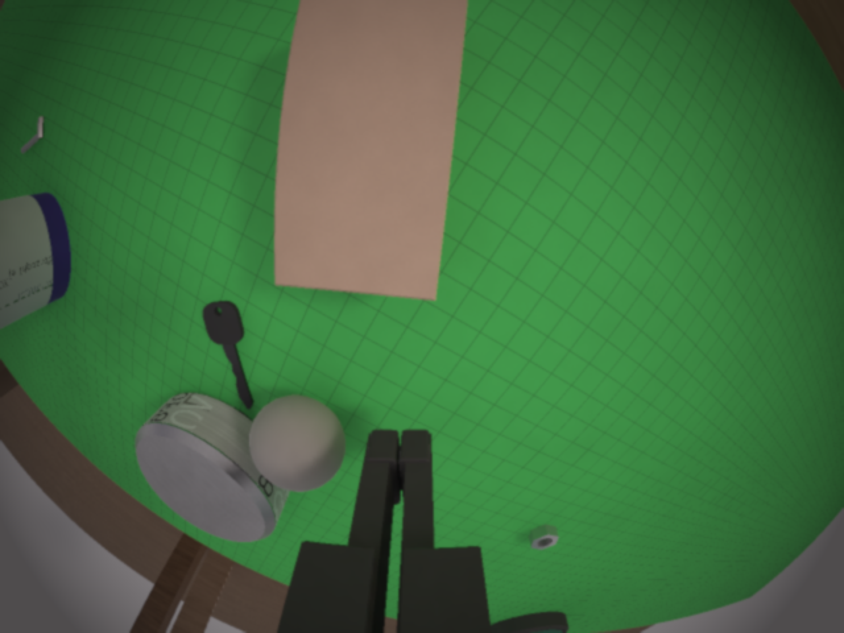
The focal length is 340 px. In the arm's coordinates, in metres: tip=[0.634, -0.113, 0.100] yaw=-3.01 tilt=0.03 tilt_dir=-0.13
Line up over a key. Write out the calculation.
Key: pixel (228, 336)
Going straight down, the gripper lands at: (406, 414)
Error right in the picture ≈ -0.075 m
Error up in the picture ≈ 0.037 m
Picture right, in the arm's axes = (cos(yaw), sin(yaw)) = (cos(-3.01), sin(-3.01)) = (-0.991, -0.131)
Picture up, in the arm's axes = (-sin(yaw), cos(yaw)) = (0.131, -0.991)
Move = error right · picture right + error up · picture up = -0.075 · (-0.991, -0.131) + 0.037 · (0.131, -0.991) = (0.079, -0.027) m
Target = tip + move = (0.634, -0.113) + (0.079, -0.027) = (0.713, -0.140) m
Length of the move = √(0.079² + (-0.027)²) = 0.083 m
Lined up to begin with (within 0.02 m)? 0.083 ≥ 0.02, so no
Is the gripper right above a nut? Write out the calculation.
Nut: pixel (542, 533)
Going straight down, the gripper lands at: (406, 414)
Error right in the picture ≈ 0.076 m
Error up in the picture ≈ -0.092 m
Picture right, in the arm's axes = (cos(yaw), sin(yaw)) = (cos(-3.01), sin(-3.01)) = (-0.991, -0.131)
Picture up, in the arm's axes = (-sin(yaw), cos(yaw)) = (0.131, -0.991)
Move = error right · picture right + error up · picture up = 0.076 · (-0.991, -0.131) + (-0.092) · (0.131, -0.991) = (-0.087, 0.081) m
Target = tip + move = (0.634, -0.113) + (-0.087, 0.081) = (0.547, -0.032) m
Length of the move = √((-0.087)² + 0.081²) = 0.119 m
Lined up (within 0.02 m)? 0.119 ≥ 0.02, so no
